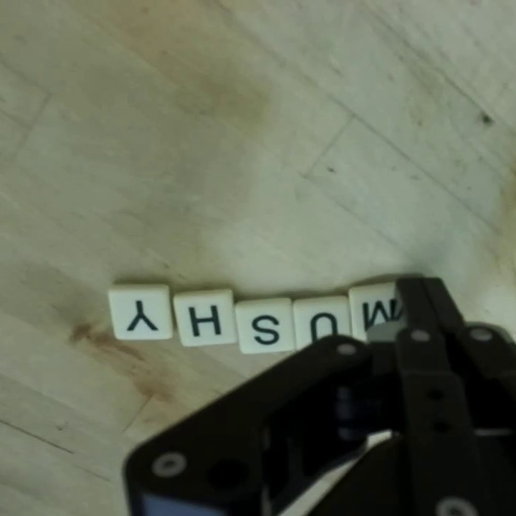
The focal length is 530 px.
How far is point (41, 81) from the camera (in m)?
0.142
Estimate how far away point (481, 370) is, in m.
0.113
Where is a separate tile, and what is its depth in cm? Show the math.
Position in the image: (319, 312)
Endpoints: (295, 324), (350, 319)
Size in pixels = √((350 − 295)² + (324 − 319)²) = 55 px
Physical size ≈ 1.8 cm
Depth = focal length × physical size ÷ size in pixels = 530 × 1.8 ÷ 55 = 17.3 cm
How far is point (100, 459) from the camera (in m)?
0.197
